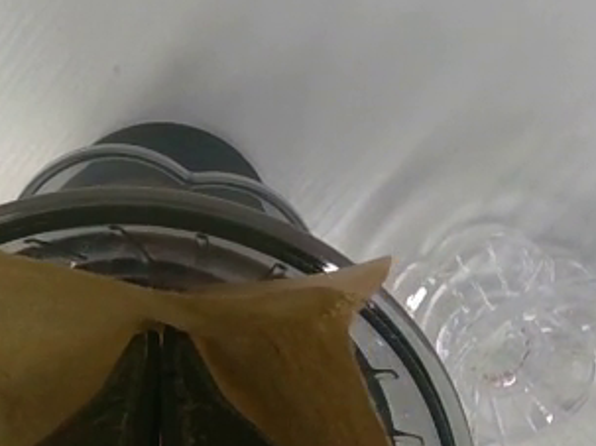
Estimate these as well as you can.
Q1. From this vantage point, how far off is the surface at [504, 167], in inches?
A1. 12.8 inches

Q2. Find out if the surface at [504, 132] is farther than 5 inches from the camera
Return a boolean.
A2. true

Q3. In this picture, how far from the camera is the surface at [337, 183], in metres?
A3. 0.317 metres

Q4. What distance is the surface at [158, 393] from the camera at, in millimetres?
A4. 108 millimetres

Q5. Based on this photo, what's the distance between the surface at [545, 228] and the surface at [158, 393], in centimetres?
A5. 25.8 centimetres

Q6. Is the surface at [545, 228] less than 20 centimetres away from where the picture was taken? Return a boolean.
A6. false

